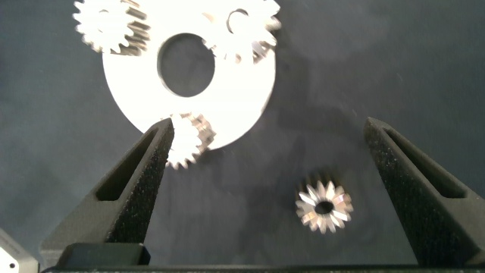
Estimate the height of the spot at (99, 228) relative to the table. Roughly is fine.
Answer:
147 mm
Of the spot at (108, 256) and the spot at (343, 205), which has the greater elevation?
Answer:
The spot at (108, 256)
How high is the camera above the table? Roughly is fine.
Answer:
199 mm
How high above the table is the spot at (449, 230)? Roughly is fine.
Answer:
132 mm
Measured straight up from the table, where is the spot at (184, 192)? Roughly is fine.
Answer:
0 mm
